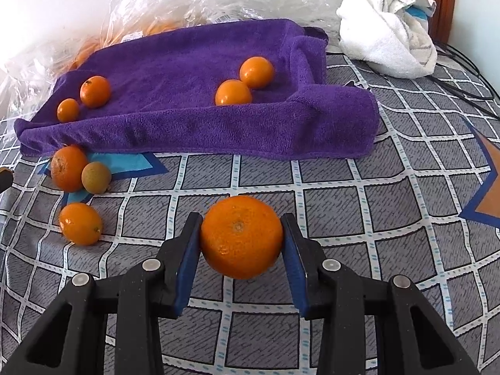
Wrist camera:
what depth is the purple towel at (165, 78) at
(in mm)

279 mm

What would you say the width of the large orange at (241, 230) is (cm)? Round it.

4 cm

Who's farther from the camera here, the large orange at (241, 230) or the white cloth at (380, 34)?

The white cloth

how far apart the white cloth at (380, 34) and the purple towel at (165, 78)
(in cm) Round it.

26 cm

